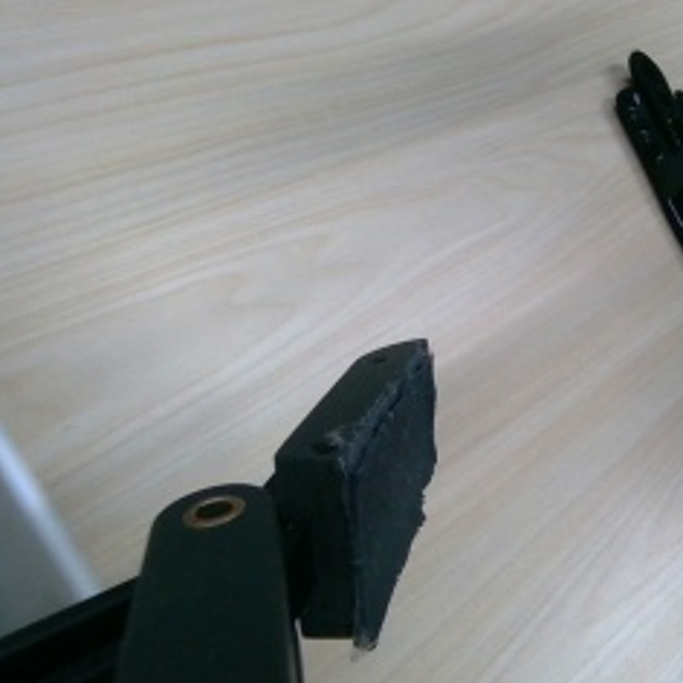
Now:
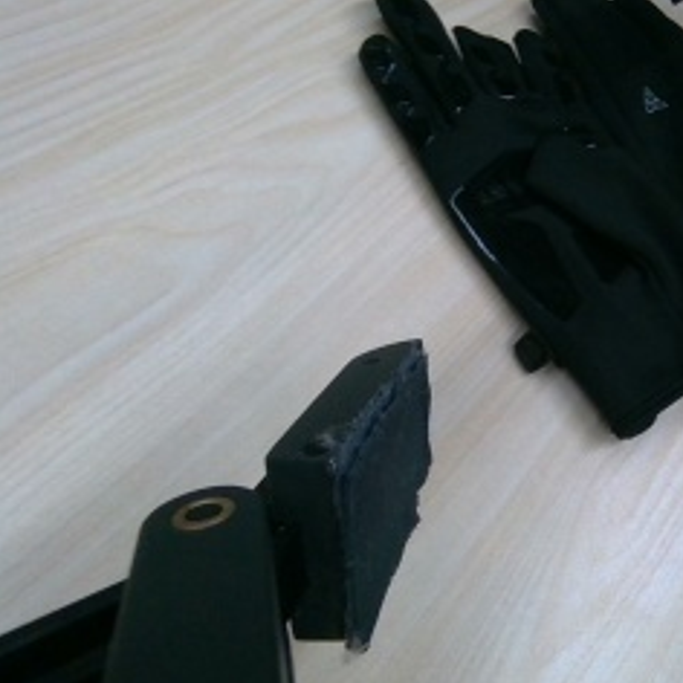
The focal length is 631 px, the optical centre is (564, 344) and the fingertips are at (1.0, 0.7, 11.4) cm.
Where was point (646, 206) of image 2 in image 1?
out of view
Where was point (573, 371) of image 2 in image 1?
out of view
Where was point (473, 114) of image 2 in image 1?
out of view
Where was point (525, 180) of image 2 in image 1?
out of view
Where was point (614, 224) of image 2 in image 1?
out of view
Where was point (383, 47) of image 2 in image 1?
[632, 96]
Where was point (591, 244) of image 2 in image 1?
out of view
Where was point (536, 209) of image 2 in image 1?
out of view
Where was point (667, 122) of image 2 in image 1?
out of view
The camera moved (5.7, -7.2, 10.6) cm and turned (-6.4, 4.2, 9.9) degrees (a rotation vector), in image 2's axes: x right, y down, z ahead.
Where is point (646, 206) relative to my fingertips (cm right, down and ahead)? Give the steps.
Same point in image 1: out of view, so can't triangulate
Depth by eye ~ 26.7 cm
Right of the camera = (x - centre x) * depth / focal length = (646 - 564) * 26.7 / 631 = 3.5 cm
Down from the camera = (y - centre y) * depth / focal length = (206 - 344) * 26.7 / 631 = -5.8 cm
From the fingertips = (right, down, depth) - fingertips = (3.5, -5.8, 26.7) - (1.0, 0.7, 11.4) = (2.5, -6.5, 15.3) cm
Is that point where the fingertips would close? no
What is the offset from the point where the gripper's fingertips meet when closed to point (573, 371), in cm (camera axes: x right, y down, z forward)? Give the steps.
Same point in image 1: out of view, so can't triangulate
Depth by eye ~ 22.9 cm
Right of the camera = (x - centre x) * depth / focal length = (573 - 564) * 22.9 / 631 = 0.3 cm
Down from the camera = (y - centre y) * depth / focal length = (371 - 344) * 22.9 / 631 = 1.0 cm
From the fingertips = (right, down, depth) - fingertips = (0.3, 1.0, 22.9) - (1.0, 0.7, 11.4) = (-0.7, 0.3, 11.5) cm
Is that point where the fingertips would close? no
